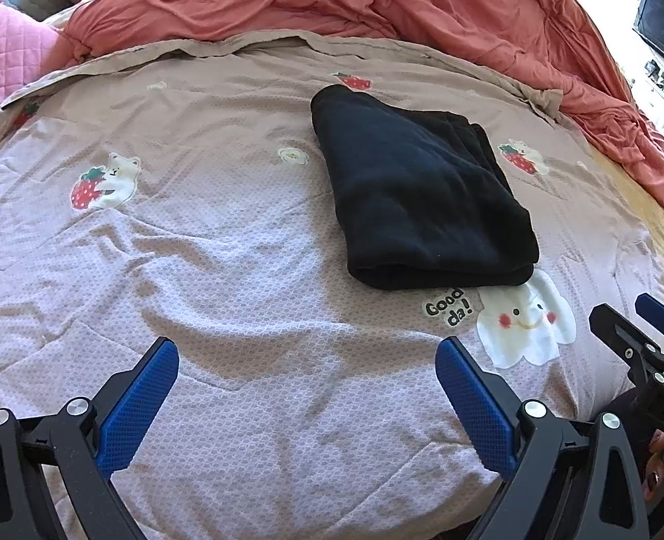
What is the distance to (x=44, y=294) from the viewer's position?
0.609ft

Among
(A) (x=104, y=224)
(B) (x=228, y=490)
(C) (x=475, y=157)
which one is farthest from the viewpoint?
(C) (x=475, y=157)

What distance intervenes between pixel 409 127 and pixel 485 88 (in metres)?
0.422

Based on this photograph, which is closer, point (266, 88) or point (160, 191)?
point (160, 191)

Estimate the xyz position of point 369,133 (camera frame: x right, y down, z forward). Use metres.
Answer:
(0.037, -0.125, 0.275)

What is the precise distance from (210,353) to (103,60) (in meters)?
0.535

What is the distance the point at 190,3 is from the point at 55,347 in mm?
611

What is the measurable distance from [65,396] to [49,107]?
0.466m

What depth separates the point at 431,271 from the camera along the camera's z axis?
0.244m

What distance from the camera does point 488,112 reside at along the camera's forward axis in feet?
1.589

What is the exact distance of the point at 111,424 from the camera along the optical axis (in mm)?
58

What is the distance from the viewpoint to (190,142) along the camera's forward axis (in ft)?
1.043

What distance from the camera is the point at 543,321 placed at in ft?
0.842

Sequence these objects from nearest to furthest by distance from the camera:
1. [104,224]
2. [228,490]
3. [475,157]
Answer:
1. [228,490]
2. [104,224]
3. [475,157]

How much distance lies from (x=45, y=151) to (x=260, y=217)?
0.337 metres

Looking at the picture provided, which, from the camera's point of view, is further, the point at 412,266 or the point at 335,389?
the point at 412,266

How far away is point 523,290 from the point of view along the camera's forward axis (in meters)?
0.276

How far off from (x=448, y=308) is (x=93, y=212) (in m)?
0.341

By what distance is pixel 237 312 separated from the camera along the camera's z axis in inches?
8.55

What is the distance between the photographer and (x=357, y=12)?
51.0cm

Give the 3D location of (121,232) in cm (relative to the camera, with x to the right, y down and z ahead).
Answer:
(-18.9, -3.2, 24.0)

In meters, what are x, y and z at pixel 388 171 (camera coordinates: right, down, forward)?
(0.046, -0.079, 0.245)
